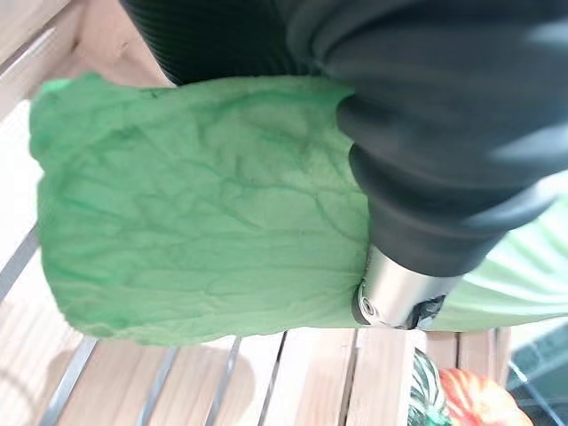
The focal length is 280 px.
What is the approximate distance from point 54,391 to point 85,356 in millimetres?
32

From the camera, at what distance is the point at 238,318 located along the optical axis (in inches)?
4.77

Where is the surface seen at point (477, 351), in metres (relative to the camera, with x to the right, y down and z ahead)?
(0.341, 0.219, 0.505)

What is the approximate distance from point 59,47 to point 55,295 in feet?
0.682

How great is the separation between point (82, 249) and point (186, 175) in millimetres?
42

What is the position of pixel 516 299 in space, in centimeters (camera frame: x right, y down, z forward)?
(9.5, 2.9, 11.6)

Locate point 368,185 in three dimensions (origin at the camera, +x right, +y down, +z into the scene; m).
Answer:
(0.020, -0.011, 0.070)

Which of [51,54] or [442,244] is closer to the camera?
[442,244]

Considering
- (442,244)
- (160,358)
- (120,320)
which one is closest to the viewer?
(442,244)

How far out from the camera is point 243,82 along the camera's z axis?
7.4 centimetres

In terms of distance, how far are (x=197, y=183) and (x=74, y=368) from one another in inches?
10.24

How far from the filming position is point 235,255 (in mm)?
95

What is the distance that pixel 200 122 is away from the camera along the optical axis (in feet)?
0.250

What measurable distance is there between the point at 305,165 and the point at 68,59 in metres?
0.275

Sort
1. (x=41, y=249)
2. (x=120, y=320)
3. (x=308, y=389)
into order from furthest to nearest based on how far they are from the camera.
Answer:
(x=308, y=389), (x=120, y=320), (x=41, y=249)

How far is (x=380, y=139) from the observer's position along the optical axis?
5.9cm

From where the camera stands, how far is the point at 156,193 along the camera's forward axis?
3.42 inches

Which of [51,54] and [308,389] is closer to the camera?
[51,54]

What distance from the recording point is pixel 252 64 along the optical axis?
0.229ft

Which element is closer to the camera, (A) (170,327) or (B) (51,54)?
(A) (170,327)

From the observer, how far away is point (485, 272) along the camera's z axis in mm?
110

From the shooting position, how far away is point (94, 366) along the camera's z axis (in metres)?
0.252
